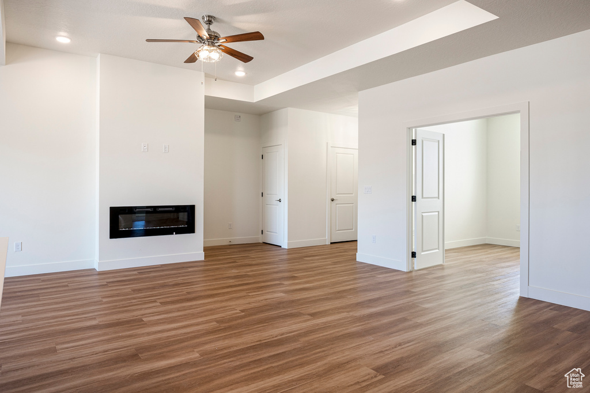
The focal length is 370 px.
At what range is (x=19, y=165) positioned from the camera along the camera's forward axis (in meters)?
4.68

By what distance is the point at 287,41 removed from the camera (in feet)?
14.8

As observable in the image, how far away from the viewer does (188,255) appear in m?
5.65

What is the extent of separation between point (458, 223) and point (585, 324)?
14.1 feet

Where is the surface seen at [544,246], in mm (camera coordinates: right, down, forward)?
(2505, 501, 3703)

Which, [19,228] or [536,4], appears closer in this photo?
[536,4]

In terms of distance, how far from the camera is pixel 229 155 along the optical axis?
24.2 feet

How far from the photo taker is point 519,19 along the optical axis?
10.5 ft

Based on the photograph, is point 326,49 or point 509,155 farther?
point 509,155

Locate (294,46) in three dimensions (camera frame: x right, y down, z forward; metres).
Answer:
(-0.01, -1.90, 4.68)

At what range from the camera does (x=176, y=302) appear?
11.9 feet

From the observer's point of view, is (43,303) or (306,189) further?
(306,189)

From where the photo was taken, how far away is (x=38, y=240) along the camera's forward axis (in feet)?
15.8

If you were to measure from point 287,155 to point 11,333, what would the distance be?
4.98 meters

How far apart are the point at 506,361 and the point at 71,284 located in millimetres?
4369

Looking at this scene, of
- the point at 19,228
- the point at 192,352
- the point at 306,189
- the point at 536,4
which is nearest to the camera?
the point at 192,352

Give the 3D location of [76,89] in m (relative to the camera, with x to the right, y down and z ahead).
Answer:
(-2.99, -1.47, 5.05)

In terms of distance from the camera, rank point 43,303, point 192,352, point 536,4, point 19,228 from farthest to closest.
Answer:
1. point 19,228
2. point 43,303
3. point 536,4
4. point 192,352

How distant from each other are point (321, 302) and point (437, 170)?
3.02 metres

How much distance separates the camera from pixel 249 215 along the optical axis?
25.1ft

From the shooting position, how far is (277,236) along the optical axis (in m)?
7.30

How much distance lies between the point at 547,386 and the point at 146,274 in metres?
4.31

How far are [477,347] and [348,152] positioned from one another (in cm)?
566
